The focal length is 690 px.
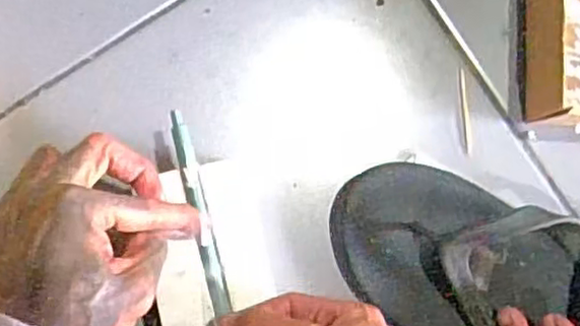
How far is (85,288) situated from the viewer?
317 mm

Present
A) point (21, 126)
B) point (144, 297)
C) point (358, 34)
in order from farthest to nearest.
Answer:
1. point (358, 34)
2. point (21, 126)
3. point (144, 297)

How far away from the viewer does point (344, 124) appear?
481mm

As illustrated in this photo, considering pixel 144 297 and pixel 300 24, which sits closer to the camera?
pixel 144 297

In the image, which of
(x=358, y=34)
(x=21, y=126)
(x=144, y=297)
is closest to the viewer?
(x=144, y=297)

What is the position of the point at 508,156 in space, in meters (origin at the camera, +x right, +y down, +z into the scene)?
(0.152, -0.004, 0.494)

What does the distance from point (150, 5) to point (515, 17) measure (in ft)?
0.830

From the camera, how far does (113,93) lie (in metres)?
0.449

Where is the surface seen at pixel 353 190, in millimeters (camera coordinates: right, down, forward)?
(43, 19, 470)

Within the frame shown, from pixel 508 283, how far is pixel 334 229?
0.387 feet

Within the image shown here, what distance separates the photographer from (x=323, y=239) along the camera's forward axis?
466 mm

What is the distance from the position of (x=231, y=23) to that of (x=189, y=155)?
0.356 ft

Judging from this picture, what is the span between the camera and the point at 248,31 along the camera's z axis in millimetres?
471

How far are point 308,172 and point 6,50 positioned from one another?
0.702 feet

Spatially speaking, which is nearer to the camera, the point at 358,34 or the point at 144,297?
the point at 144,297

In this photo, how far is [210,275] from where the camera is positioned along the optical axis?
0.409 m

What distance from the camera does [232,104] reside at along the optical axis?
18.33 inches

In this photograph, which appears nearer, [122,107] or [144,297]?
[144,297]

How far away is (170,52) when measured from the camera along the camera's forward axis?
45.7cm

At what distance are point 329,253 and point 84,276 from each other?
0.191m

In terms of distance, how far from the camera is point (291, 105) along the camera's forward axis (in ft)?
1.559

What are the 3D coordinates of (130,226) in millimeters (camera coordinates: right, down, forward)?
(-82, 33, 349)

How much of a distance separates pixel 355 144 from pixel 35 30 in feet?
0.744
